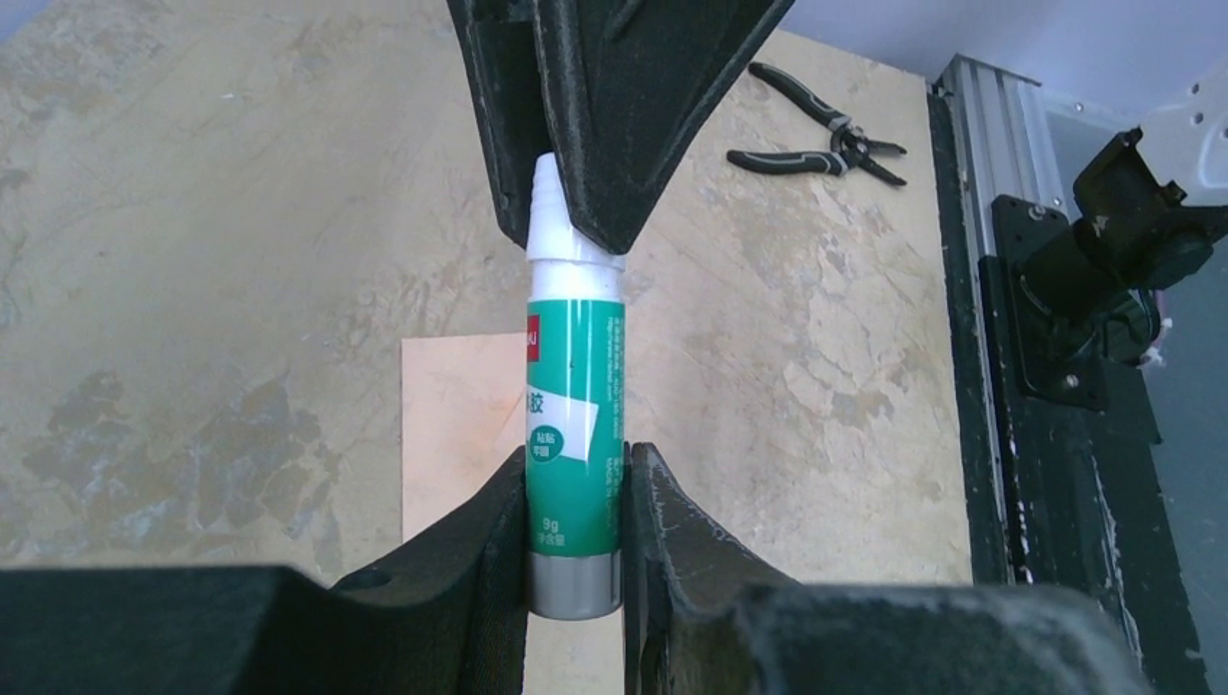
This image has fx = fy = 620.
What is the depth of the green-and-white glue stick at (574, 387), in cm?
11.3
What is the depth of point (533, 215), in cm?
12.0
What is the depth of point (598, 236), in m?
0.112
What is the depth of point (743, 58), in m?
0.120
